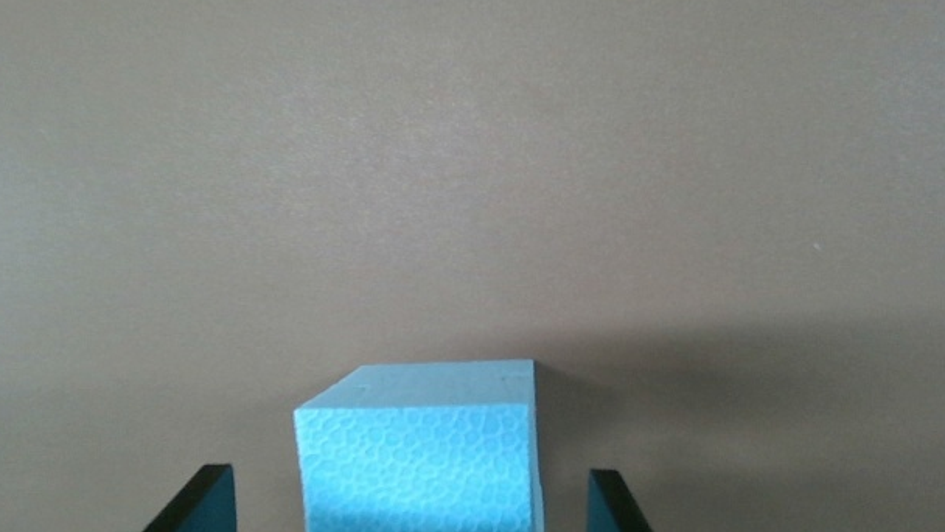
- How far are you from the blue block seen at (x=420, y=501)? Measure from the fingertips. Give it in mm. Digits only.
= 22
